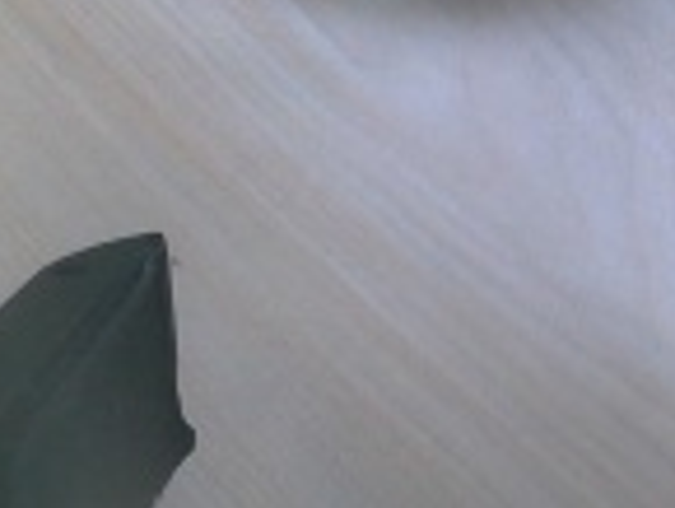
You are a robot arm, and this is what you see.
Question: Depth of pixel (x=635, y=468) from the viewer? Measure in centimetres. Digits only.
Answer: 18.2

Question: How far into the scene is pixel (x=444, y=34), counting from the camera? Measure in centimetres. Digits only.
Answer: 19.3

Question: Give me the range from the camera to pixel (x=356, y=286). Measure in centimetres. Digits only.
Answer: 19.4

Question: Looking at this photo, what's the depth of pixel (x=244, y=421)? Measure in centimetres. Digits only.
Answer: 19.7

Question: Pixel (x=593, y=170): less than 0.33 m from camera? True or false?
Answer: true

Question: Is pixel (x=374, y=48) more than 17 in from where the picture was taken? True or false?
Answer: false

